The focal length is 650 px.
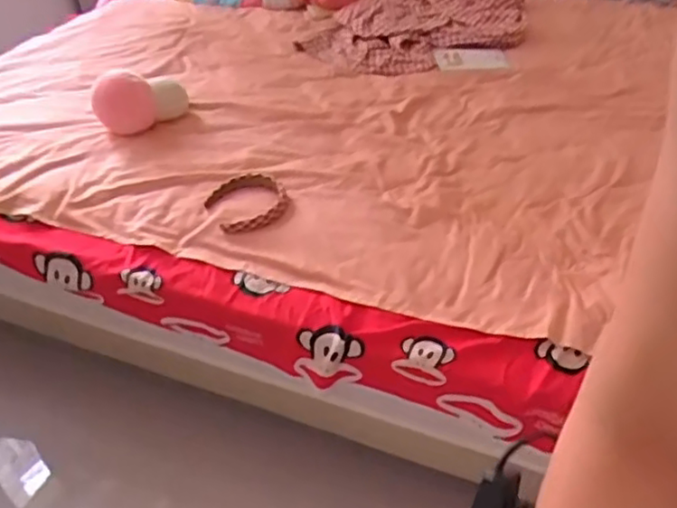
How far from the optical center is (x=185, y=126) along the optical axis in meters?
1.539

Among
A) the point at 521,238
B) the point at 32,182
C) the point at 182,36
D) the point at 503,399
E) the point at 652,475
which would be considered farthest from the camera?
the point at 182,36

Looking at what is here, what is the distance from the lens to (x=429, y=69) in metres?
1.774

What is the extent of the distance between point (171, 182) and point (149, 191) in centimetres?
5.2

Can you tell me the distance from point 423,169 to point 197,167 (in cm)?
49.5

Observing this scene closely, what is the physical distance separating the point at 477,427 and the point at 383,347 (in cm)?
20.4

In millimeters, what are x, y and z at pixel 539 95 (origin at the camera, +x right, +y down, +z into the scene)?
(531, -419, 1682)

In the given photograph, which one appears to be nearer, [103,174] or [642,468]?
[642,468]

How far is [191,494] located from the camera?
6.905 feet

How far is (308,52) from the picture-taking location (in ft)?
6.189

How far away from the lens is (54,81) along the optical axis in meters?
1.798

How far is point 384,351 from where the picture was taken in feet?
3.564

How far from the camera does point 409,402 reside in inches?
44.20

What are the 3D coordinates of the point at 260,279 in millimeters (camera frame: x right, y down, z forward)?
(-141, 47, 1194)

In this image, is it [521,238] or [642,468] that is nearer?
[642,468]

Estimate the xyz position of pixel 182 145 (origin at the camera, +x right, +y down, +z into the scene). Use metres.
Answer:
(-0.351, -0.246, 1.482)

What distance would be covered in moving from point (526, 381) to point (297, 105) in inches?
37.77

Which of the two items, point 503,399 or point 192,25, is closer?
point 503,399

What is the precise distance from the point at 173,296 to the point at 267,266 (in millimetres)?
192

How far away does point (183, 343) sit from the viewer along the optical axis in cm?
136.2

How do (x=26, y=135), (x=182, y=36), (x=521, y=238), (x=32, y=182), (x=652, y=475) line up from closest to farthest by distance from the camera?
(x=652, y=475), (x=521, y=238), (x=32, y=182), (x=26, y=135), (x=182, y=36)

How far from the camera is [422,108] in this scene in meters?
1.594

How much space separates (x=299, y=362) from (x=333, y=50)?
1060 mm
